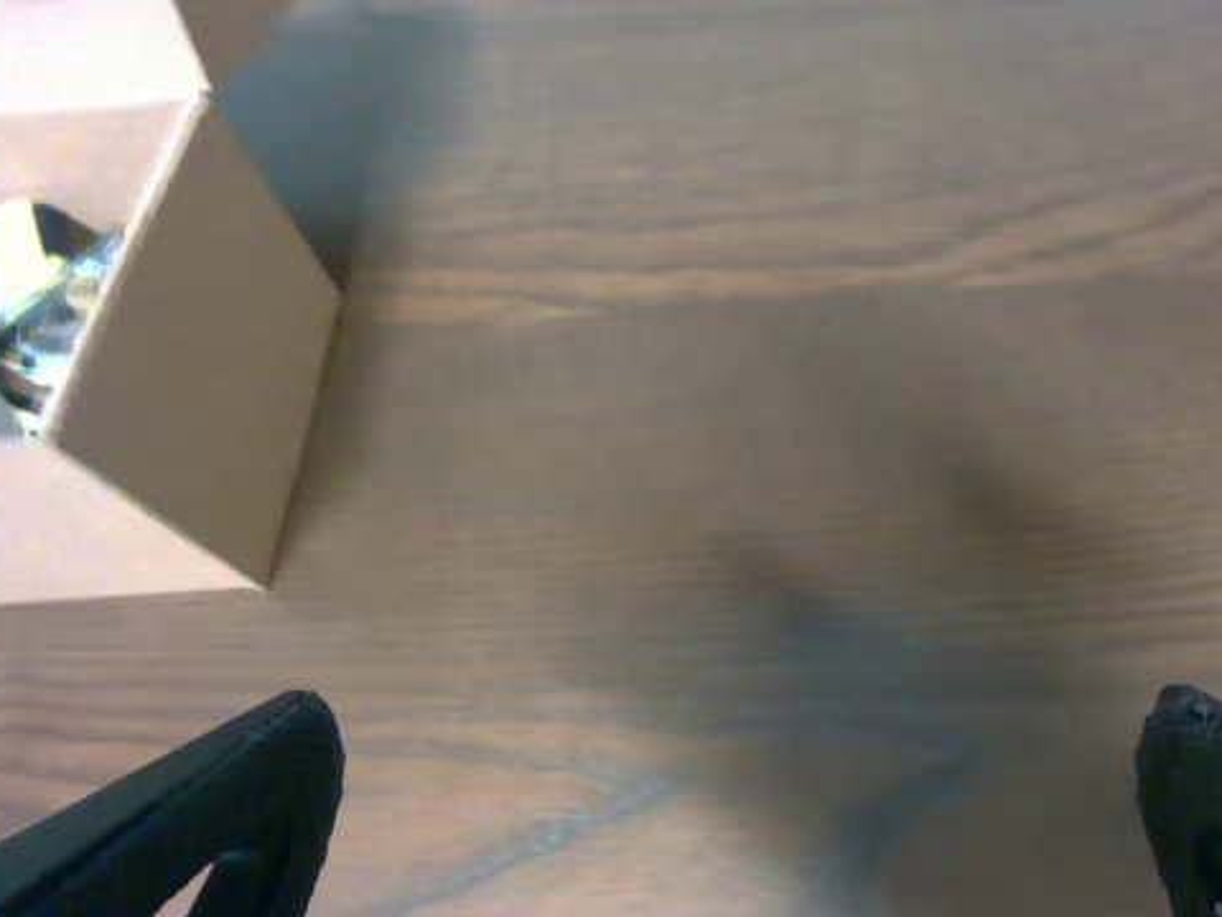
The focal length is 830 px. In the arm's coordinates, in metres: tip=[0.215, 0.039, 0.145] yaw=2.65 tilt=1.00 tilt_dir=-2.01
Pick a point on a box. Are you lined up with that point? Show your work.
Box: at (118, 508)
Going straight down, the gripper lands at: (771, 887)
Offset right in the image ≈ -0.177 m
Offset up in the image ≈ 0.087 m
Image right, in the arm's axes = (cos(yaw), sin(yaw)) = (cos(2.65), sin(2.65)) = (-0.882, 0.472)
Image up, in the arm's axes = (-sin(yaw), cos(yaw)) = (-0.472, -0.882)
Move = offset right × image right + offset up × image up = -0.177 × (-0.882, 0.472) + 0.087 × (-0.472, -0.882) = (0.115, -0.160) m
Target = tip + move = (0.215, 0.039) + (0.115, -0.160) = (0.330, -0.121) m
Distance to move = √(0.115² + (-0.160)²) = 0.197 m
Lined up (within 0.02 m)? 0.197 ≥ 0.02, so no
